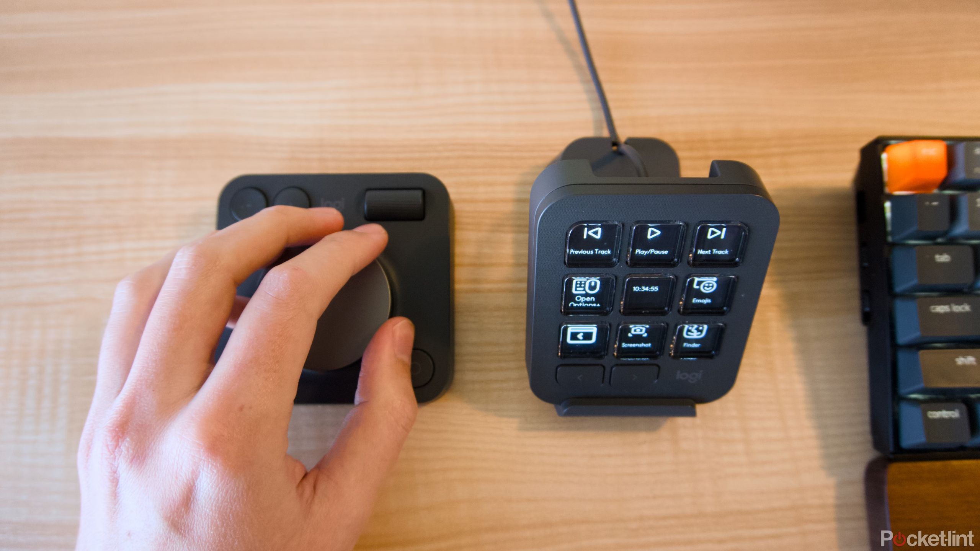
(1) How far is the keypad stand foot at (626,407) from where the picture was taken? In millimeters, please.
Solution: 218 millimeters
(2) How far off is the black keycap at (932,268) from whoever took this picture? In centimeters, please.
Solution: 21.4 centimeters
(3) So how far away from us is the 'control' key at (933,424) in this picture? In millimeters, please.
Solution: 211 millimeters
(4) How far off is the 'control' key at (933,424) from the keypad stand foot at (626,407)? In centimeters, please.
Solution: 10.2 centimeters
